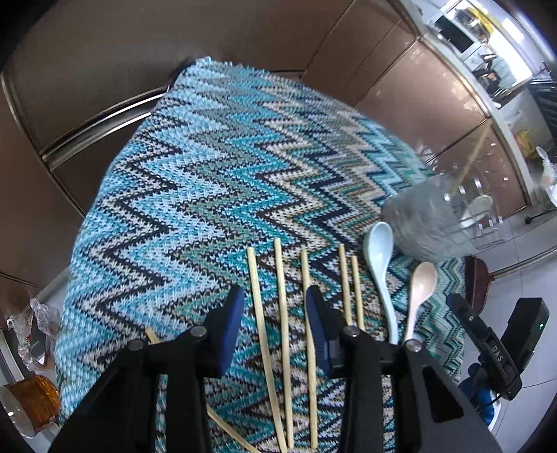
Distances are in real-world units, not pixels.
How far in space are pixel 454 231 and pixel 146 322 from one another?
0.292m

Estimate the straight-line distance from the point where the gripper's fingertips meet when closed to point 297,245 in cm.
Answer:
6.7

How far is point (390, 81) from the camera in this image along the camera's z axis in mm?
689

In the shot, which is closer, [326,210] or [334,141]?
[326,210]

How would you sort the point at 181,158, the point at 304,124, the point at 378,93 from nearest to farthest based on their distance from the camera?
the point at 181,158 < the point at 304,124 < the point at 378,93

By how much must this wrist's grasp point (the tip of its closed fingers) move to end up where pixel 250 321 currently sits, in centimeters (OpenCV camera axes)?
(-1.9, 3.1, 2.2)

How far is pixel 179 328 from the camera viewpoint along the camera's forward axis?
0.131 meters

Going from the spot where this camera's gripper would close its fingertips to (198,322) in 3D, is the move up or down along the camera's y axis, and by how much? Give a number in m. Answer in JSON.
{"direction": "down", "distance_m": 0.028}

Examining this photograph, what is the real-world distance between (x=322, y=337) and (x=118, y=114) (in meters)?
0.349

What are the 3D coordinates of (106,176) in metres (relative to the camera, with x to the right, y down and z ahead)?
(-0.157, -0.055, 0.146)

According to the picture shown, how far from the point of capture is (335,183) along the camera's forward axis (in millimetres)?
232

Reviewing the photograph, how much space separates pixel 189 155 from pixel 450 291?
43.8 cm

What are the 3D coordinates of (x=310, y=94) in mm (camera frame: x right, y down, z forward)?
(54, -220, 281)

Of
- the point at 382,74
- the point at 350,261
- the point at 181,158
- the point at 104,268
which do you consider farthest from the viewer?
the point at 382,74

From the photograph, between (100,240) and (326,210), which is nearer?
(100,240)

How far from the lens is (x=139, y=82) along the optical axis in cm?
19.3

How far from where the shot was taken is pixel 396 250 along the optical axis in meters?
0.241

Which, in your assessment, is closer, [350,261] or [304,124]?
[350,261]

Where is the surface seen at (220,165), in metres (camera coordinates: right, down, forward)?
(-0.050, -0.064, 0.186)

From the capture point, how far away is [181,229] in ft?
0.507

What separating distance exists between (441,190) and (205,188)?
0.758 ft

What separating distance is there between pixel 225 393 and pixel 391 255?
0.705 feet

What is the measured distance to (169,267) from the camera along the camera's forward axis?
143 millimetres

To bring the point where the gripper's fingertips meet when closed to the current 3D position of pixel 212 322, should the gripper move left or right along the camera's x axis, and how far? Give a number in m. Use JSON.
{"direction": "left", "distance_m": 0.027}

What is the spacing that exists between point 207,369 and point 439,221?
0.232m

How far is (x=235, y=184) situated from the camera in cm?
18.5

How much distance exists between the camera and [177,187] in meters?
0.164
